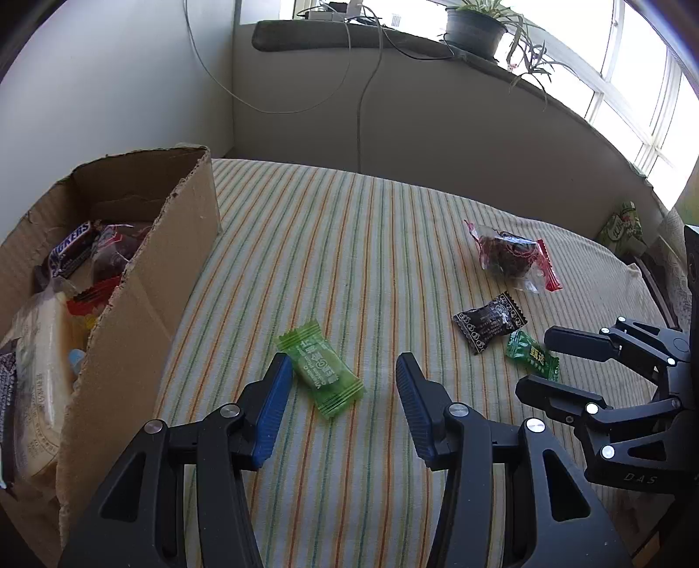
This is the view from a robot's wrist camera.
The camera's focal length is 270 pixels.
How far back from the lens is the spot at pixel x=331, y=492 (cm)? Tell me briefly. 8.9 centimeters, roughly.
How far back from the lens is the spot at pixel x=209, y=140 (cm)? Tell me briefly. 43.1 centimeters, roughly.
How far back from the lens is the spot at pixel x=531, y=95 (cm)? Tell me briefly. 36.5 centimeters, roughly.
How far back from the lens is the spot at pixel x=129, y=253 (cm)? Tell me briefly. 11.0 centimeters, roughly.
How far back from the lens is the spot at pixel x=402, y=516 (cm)? Tell me briefly. 8.3 centimeters, roughly.
How far back from the lens is the spot at pixel x=131, y=302 (cm)? Tell me briefly. 7.6 centimeters, roughly.
